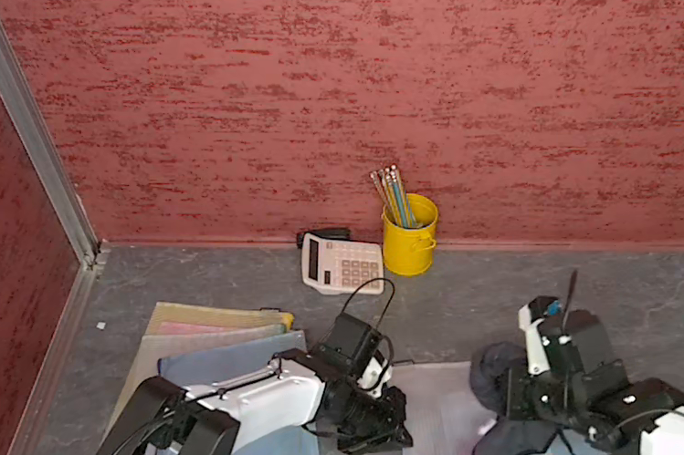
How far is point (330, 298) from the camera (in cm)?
115.2
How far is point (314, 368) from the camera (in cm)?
72.3
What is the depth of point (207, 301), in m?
1.15
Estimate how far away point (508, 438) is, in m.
0.85
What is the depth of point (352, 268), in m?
1.17
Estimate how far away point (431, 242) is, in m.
1.13
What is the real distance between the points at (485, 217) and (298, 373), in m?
0.63
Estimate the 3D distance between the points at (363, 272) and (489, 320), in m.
0.24
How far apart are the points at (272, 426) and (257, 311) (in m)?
0.50
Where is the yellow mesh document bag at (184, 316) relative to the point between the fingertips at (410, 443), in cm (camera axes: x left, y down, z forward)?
37.6, -17.9, 19.4
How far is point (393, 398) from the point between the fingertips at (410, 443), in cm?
10.8
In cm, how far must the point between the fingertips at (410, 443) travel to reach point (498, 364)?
17.8
